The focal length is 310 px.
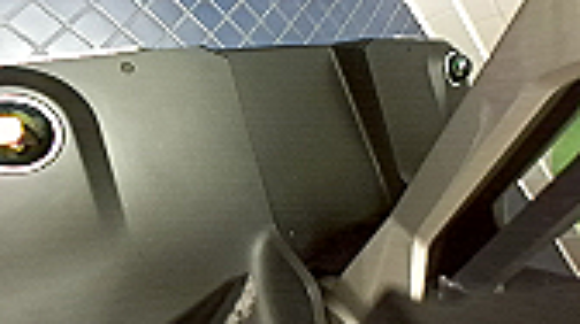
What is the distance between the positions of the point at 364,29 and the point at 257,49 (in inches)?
19.86

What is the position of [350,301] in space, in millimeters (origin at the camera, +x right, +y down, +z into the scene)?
(53, 109, 255)

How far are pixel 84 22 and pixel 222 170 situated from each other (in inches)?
15.04

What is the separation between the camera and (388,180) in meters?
0.410

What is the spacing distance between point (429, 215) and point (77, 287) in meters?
0.247

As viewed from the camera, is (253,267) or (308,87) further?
(308,87)

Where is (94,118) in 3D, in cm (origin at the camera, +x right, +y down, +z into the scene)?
(-14.4, -3.9, 23.3)

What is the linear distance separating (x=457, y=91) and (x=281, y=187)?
0.335 meters

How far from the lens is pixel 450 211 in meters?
0.201

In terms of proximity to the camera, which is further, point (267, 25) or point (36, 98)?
point (267, 25)

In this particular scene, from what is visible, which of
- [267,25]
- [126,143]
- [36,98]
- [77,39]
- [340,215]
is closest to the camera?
[36,98]

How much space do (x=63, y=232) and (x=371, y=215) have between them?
1.050ft

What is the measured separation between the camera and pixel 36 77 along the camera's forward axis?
0.215m

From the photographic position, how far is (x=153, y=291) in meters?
0.239

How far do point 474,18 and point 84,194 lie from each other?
3.220 feet

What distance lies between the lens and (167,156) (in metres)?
0.257

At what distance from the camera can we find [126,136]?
0.243 metres

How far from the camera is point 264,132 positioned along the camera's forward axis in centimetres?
34.9

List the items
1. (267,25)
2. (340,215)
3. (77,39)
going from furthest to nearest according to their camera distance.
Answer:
1. (267,25)
2. (77,39)
3. (340,215)

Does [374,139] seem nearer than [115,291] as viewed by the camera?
No

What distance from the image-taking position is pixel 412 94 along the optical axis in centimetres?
42.8

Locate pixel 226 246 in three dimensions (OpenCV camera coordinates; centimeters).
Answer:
(-5.2, 6.7, 27.1)

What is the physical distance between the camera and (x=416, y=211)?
21.2 cm
